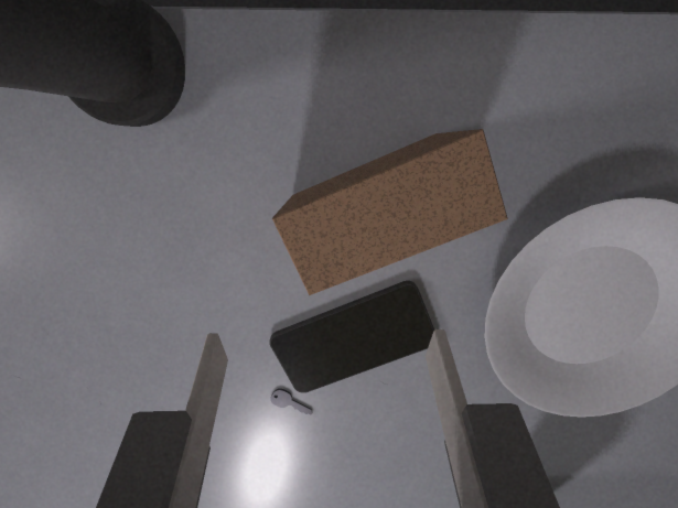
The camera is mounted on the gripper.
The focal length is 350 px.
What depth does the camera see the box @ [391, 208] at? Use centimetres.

19.8

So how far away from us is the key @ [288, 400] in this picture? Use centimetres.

35.3

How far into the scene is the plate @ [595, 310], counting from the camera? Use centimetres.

32.1

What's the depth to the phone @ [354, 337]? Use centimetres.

32.5

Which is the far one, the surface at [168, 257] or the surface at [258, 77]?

surface at [168, 257]

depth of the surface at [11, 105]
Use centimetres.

27.1

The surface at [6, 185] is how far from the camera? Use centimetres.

29.0

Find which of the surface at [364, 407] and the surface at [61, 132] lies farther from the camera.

surface at [364, 407]

